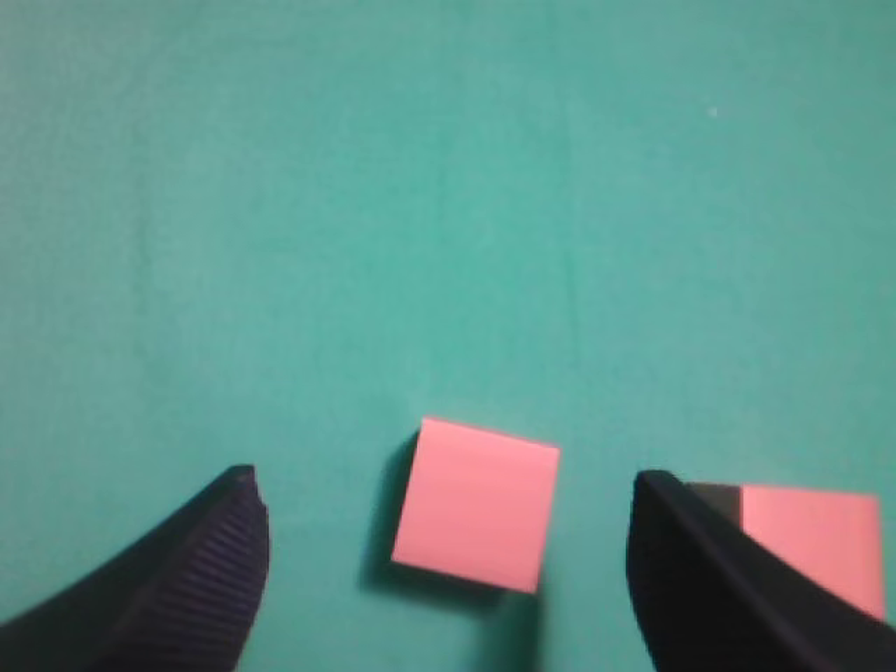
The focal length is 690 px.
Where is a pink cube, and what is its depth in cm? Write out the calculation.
Position in the image: (480, 486)
Edge pixels: (463, 576), (495, 433)
Size in pixels = √((495 - 463)² + (576 - 433)²) = 147 px
Actual size ≈ 2.9 cm
Distance from the camera = focal length · actual size / size in pixels = 690 · 2.9 / 147 = 13.6 cm
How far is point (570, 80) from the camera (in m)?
0.200
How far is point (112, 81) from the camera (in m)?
0.193
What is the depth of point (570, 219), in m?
0.189
